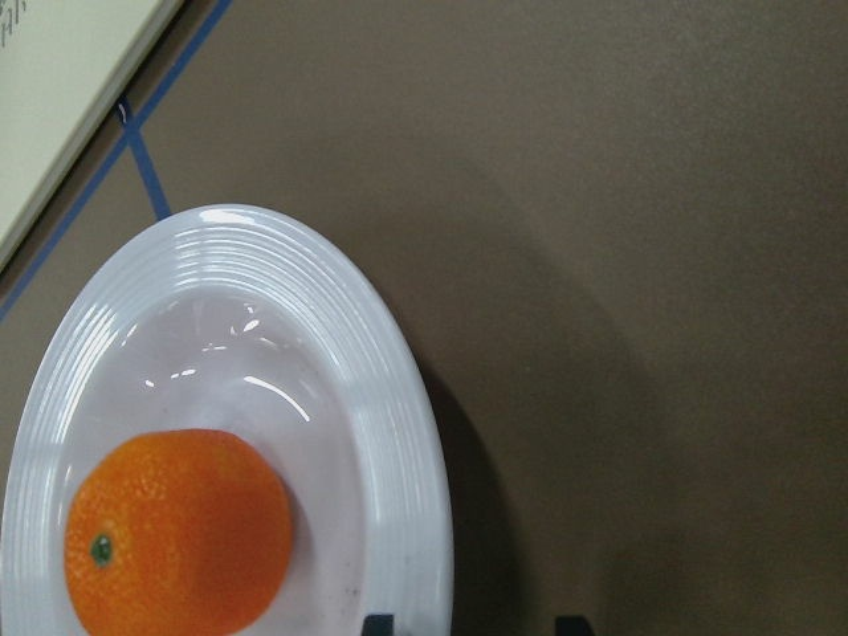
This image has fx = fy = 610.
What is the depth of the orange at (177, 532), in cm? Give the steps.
True span ≈ 6.6 cm
Edge pixels: (65, 532), (290, 532)
Span in pixels = 290 - 65 = 225 px
Distance = focal length * true span / span in pixels = 610 * 6.6 / 225 = 17.9 cm
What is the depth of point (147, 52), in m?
0.33
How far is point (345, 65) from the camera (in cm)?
24.6
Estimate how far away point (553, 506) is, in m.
0.17
